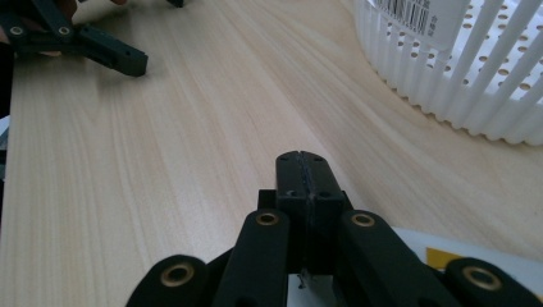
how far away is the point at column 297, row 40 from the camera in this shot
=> 7.5 inches.
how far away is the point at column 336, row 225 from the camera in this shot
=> 3.0 inches.
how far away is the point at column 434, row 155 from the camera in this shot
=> 5.1 inches.
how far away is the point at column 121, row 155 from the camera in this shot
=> 6.9 inches.
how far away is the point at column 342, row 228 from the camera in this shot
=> 2.8 inches.
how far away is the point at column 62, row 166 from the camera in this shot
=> 7.1 inches.
